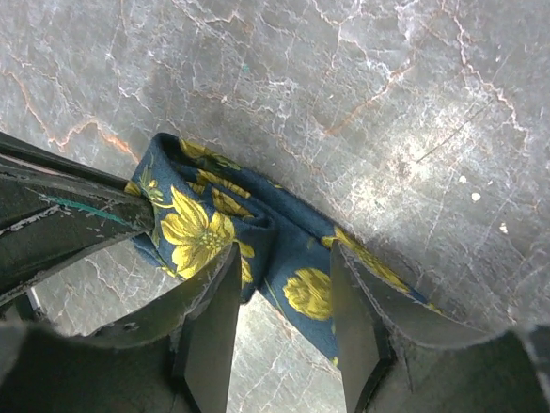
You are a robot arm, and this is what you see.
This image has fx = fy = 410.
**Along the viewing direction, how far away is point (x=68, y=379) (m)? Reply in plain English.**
In this image, the depth of point (x=68, y=379) is roughly 0.040 meters.

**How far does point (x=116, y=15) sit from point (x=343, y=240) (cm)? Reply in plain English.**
The vector from point (x=343, y=240) to point (x=116, y=15) has a length of 19.4 centimeters.

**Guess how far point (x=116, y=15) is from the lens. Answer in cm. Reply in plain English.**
In this image, the depth of point (x=116, y=15) is roughly 24.3 centimeters.

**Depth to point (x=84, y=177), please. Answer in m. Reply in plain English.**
The distance from the camera to point (x=84, y=177) is 0.168 meters.

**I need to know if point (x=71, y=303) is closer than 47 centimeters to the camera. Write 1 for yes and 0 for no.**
1

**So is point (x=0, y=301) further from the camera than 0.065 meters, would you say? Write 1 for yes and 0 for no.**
1

